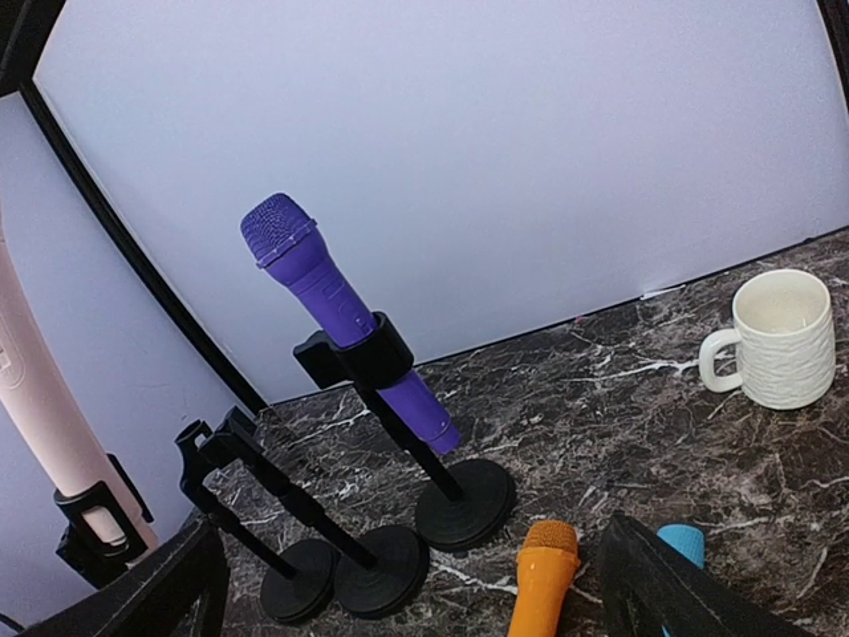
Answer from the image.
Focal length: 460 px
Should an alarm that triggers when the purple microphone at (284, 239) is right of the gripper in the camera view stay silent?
yes

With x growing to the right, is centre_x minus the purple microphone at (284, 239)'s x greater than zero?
yes

